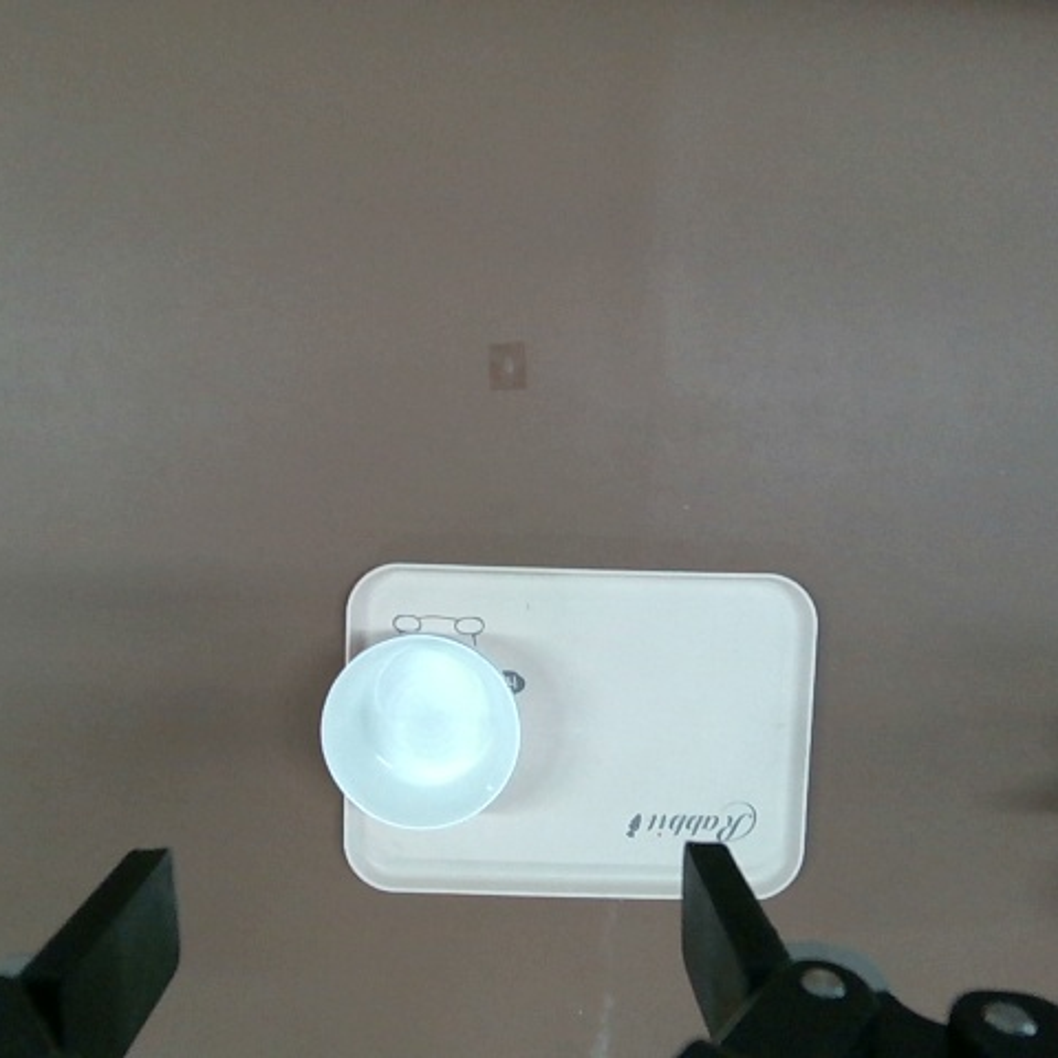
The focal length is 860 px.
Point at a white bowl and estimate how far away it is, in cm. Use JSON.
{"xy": [419, 735], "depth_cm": 55.1}
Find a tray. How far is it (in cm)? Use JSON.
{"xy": [702, 686], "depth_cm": 56.3}
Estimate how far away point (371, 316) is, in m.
0.547
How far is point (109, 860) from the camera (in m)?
0.576
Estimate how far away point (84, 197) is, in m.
0.542
